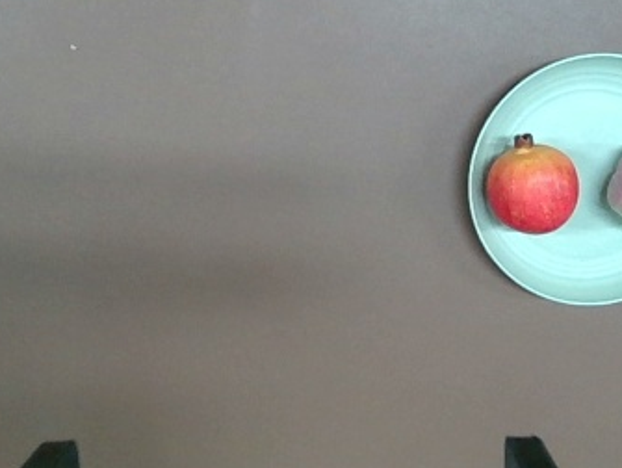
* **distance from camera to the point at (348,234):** 66.7 cm
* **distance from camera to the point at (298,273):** 67.9 cm
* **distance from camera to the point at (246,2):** 62.3 cm
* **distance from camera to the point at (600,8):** 60.2 cm
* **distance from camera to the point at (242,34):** 63.0 cm
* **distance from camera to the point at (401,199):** 65.6 cm
